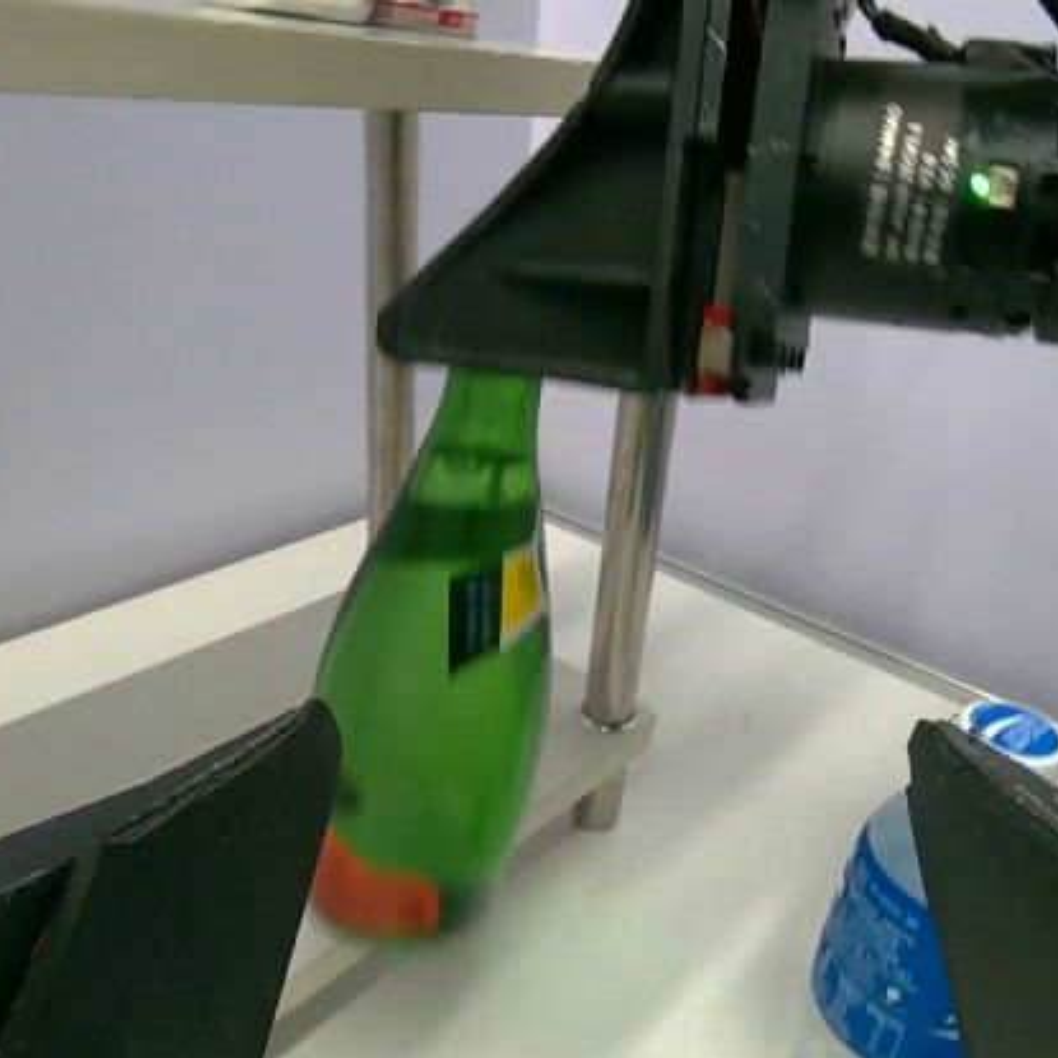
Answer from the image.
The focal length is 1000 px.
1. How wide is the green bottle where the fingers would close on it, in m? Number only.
0.063
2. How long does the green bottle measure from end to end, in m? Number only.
0.152
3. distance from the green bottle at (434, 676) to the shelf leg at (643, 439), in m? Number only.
0.183
